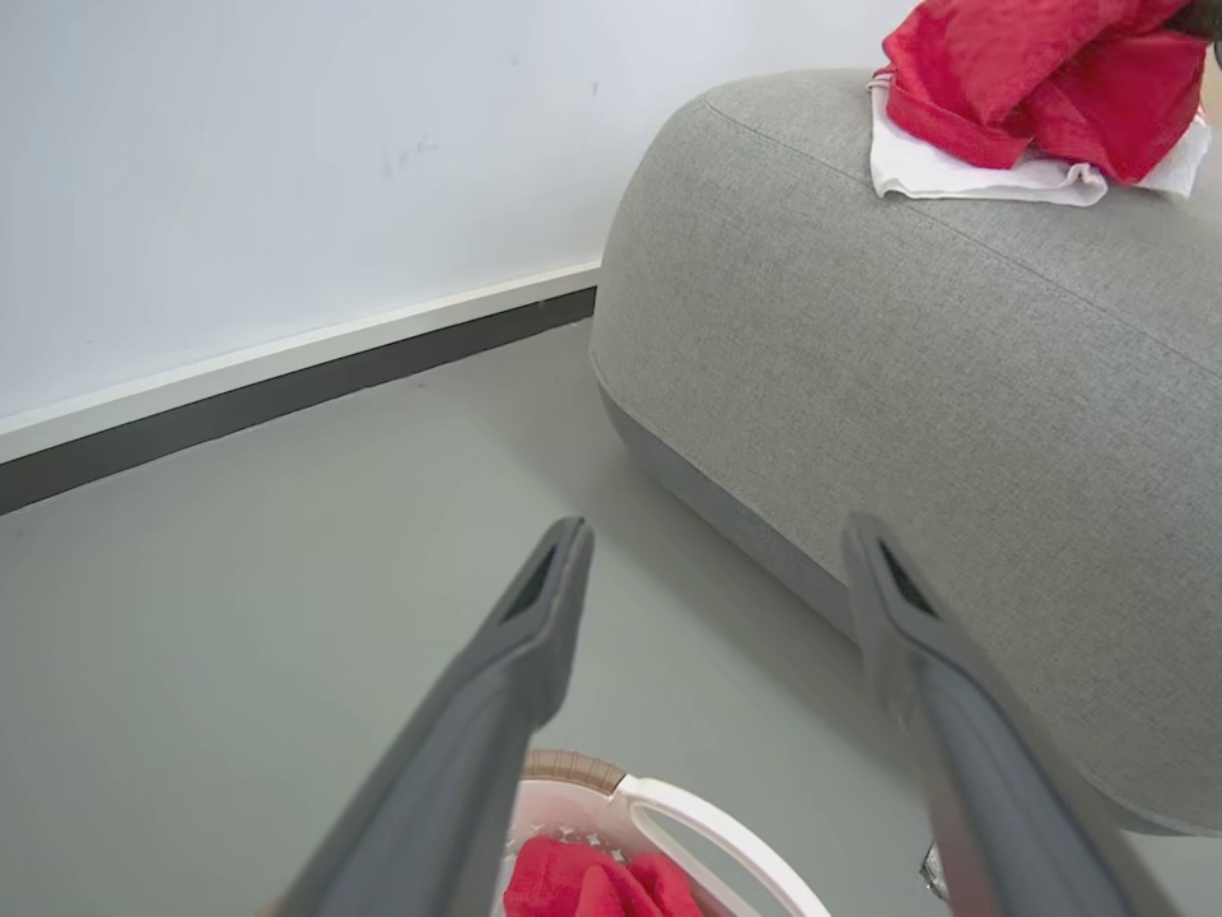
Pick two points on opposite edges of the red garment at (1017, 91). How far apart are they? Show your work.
Real size ≈ 15.1 cm
Edge pixels: (890, 91), (1198, 91)
Size in pixels = 1198 - 890 = 308 px
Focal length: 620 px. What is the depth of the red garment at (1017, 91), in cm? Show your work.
Depth = focal length * real size / size in pixels = 620 * 15.1 / 308 = 30.4 cm
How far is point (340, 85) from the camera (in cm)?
42.7
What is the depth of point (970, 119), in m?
0.327
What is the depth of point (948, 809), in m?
0.068
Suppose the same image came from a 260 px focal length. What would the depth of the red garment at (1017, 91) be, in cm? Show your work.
Depth = focal length * real size / size in pixels = 260 * 15.1 / 308 = 12.7 cm
